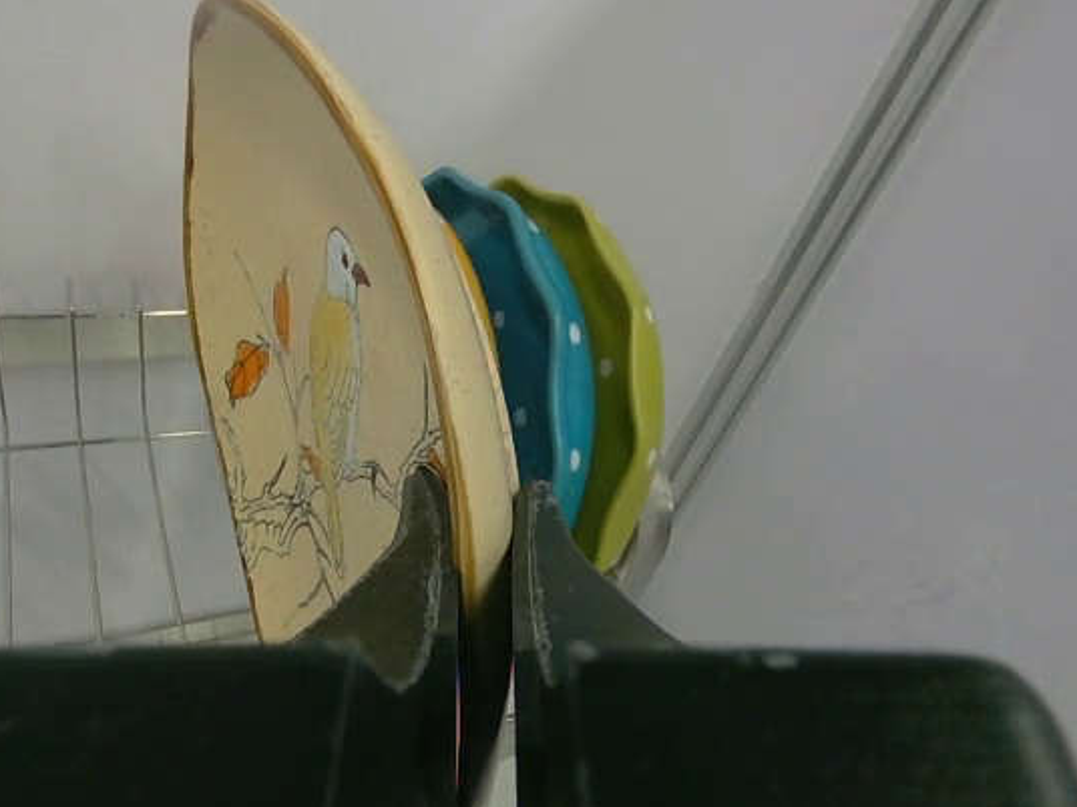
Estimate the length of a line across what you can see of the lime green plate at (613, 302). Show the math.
Actual size ≈ 12.7 cm
Edge pixels: (560, 195), (635, 522)
Size in pixels = √((635 - 560)² + (522 - 195)²) = 335 px
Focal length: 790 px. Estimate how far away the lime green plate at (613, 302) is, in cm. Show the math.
Depth = focal length × actual size / size in pixels = 790 × 12.7 / 335 = 29.9 cm
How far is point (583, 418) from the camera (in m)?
0.27
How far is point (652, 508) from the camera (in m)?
0.31
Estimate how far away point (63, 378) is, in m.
0.39
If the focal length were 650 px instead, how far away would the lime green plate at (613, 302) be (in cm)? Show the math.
Depth = focal length × actual size / size in pixels = 650 × 12.7 / 335 = 24.6 cm
